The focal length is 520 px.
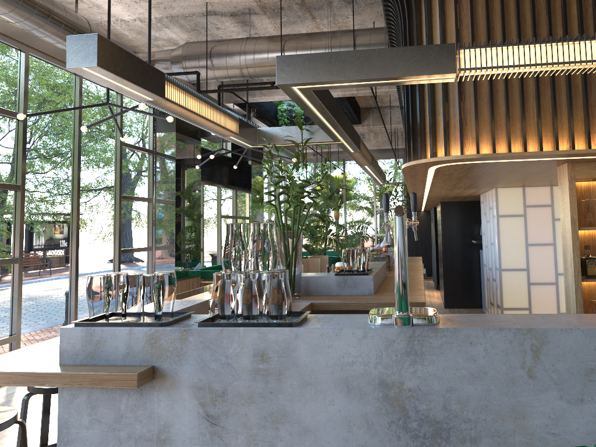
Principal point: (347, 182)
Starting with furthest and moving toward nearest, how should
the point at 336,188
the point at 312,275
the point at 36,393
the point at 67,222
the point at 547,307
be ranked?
the point at 336,188, the point at 67,222, the point at 547,307, the point at 312,275, the point at 36,393

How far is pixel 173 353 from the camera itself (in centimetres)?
209

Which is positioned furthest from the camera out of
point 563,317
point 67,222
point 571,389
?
point 67,222

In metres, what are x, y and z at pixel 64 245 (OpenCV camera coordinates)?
(-3.61, 0.81, 6.59)

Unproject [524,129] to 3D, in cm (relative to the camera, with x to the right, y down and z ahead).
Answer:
(118, -35, 344)

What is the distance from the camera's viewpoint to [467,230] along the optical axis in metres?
9.85

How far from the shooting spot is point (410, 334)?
1.97 m

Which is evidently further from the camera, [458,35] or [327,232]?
[327,232]

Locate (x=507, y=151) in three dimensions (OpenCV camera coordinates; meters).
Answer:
(1.08, -0.21, 3.49)

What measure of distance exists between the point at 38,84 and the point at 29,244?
6.30ft

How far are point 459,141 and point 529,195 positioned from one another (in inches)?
122

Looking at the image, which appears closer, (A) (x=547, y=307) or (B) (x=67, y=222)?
(A) (x=547, y=307)

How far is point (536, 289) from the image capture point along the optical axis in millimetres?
6193

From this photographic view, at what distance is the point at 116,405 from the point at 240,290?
0.68 meters

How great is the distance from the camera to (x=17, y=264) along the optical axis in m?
5.76

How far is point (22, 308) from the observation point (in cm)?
586

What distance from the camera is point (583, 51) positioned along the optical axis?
2.42 m

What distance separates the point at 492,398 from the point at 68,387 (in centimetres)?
171

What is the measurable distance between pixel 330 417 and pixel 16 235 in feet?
17.3

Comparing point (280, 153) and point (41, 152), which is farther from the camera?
point (280, 153)

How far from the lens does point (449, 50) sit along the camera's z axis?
98.1 inches

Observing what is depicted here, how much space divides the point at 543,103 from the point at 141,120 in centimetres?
695

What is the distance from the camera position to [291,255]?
13.0 feet
